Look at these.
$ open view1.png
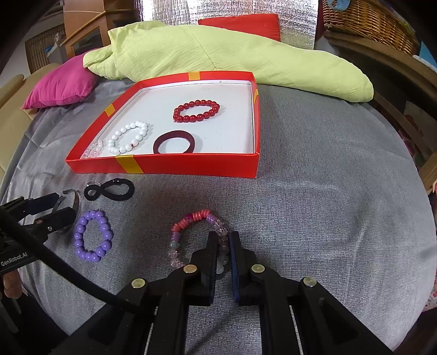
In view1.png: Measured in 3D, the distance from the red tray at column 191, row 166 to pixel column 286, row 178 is 3.6 in.
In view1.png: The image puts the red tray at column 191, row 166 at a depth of 6.0 in.
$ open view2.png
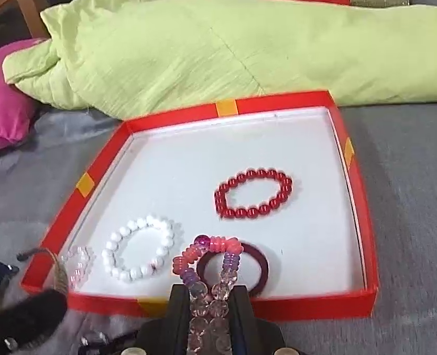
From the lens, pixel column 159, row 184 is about 12.9 in away.
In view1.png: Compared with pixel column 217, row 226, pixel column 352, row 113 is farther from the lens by 5.0 in.
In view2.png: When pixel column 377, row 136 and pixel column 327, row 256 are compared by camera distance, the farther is pixel column 377, row 136.
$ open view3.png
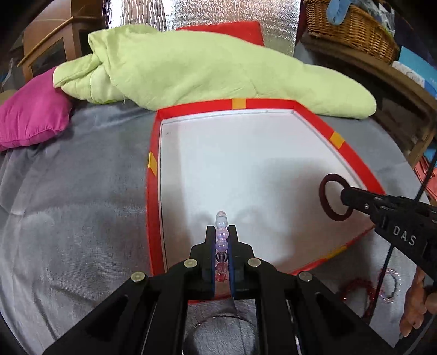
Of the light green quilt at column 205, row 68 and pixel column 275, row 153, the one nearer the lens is pixel column 275, row 153.
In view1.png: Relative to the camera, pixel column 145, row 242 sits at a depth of 5.0 in.
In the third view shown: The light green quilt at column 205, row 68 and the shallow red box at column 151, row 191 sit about 9.7 in from each other.
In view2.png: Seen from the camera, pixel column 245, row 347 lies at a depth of 3.0 in.
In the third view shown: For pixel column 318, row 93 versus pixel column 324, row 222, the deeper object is pixel column 318, row 93.
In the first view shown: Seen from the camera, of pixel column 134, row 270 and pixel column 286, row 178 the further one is pixel column 286, row 178.
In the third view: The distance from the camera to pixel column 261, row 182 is 7.1 in.
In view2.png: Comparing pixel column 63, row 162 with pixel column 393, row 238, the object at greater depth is pixel column 63, row 162.
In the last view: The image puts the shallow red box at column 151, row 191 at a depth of 6.1 in.
